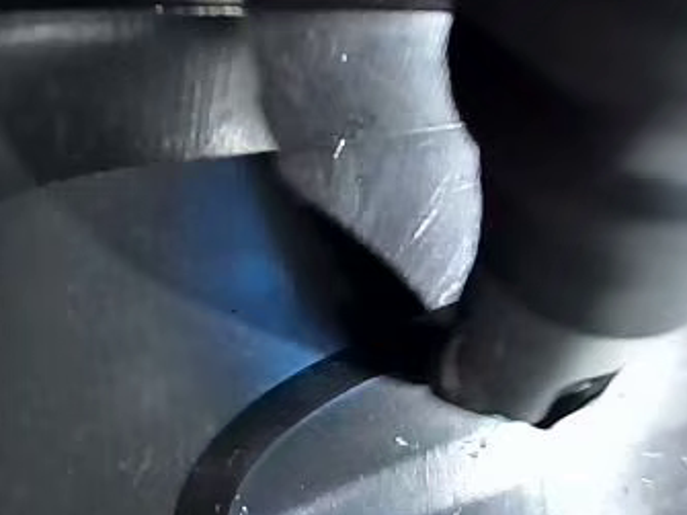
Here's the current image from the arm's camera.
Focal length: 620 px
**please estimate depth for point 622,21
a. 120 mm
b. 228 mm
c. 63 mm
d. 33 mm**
c

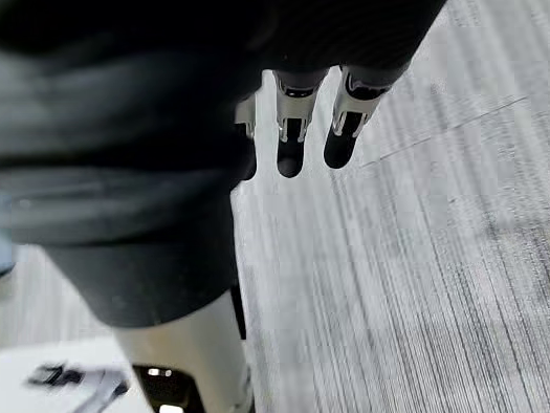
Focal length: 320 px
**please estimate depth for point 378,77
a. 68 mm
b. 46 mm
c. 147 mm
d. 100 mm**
d

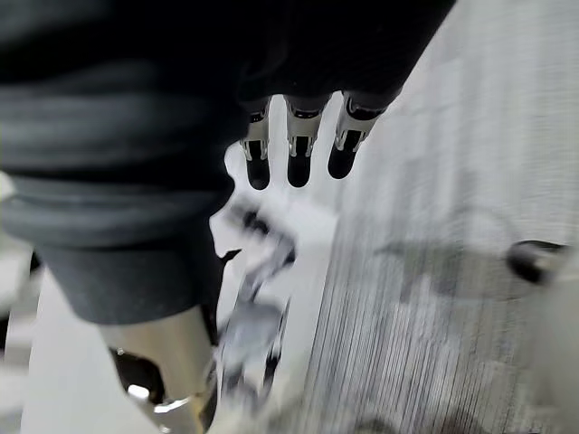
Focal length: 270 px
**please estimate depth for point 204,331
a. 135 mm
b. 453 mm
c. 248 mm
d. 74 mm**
d

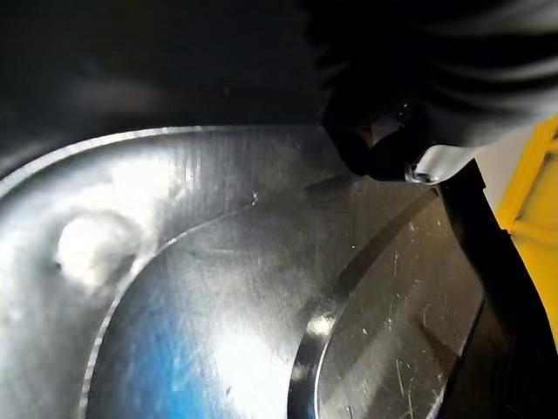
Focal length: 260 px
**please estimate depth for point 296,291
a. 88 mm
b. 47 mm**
a

